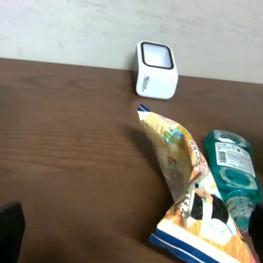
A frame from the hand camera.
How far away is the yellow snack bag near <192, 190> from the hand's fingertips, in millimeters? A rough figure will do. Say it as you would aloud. one hundred forty-five millimetres
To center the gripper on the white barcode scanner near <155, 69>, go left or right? right
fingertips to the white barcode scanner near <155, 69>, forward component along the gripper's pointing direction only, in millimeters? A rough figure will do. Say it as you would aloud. four hundred thirty-three millimetres
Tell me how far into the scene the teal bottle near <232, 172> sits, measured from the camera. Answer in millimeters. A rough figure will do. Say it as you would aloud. three hundred twenty-six millimetres
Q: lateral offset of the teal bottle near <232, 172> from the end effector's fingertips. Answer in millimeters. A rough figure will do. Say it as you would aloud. right: one hundred thirty-four millimetres
